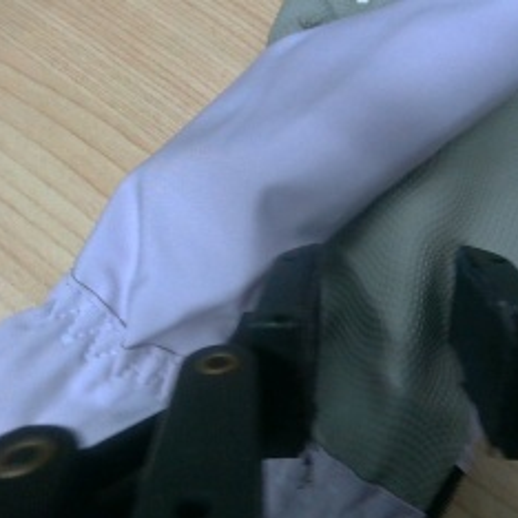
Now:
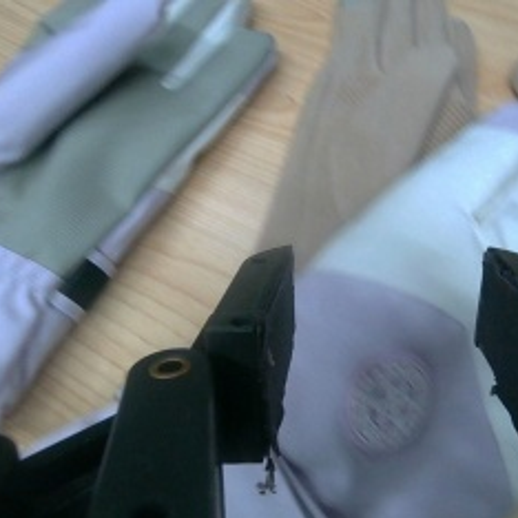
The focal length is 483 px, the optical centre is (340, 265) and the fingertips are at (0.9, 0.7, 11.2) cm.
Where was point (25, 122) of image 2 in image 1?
[358, 187]
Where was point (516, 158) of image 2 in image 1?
out of view
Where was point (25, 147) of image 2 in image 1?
[342, 226]
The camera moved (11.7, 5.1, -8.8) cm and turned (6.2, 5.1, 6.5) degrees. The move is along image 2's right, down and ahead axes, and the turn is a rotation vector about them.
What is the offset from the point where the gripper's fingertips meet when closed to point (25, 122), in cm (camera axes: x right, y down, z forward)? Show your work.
Same point in image 1: (358, 187)
Lens distortion: small
Without the rotation = (358, 187) rotated by (-6.2, -5.1, -6.5) degrees = (309, 241)
Parallax in x = 309 - 25 = 284 px
Pixels from centre = 309 - 340 = -31 px
Depth = (focal length · move right - pixels from centre · move ahead) / parallax = (483 · 11.7 - (-31) · (-8.8)) / 284 = (5651.1 - 272.8) / 284 = 5378.3 / 284 = 18.9 cm
Right of the camera ≈ -12.5 cm
Down from the camera ≈ -5.6 cm
Offset = (right, down, depth) - fingertips = (-12.5, -5.6, 18.9) - (0.9, 0.7, 11.2) = (-13.4, -6.3, 7.7) cm
Between the fingers? no
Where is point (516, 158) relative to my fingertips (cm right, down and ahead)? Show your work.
Same point in image 1: out of view, so can't triangulate
Depth by eye ≈ 17.8 cm
Right of the camera = (x - centre x) · depth / focal length = (516 - 340) · 17.8 / 483 = 6.5 cm
Down from the camera = (y - centre y) · depth / focal length = (158 - 265) · 17.8 / 483 = -3.9 cm
Offset = (right, down, depth) - fingertips = (6.5, -3.9, 17.8) - (0.9, 0.7, 11.2) = (5.6, -4.6, 6.6) cm
Between the fingers? no
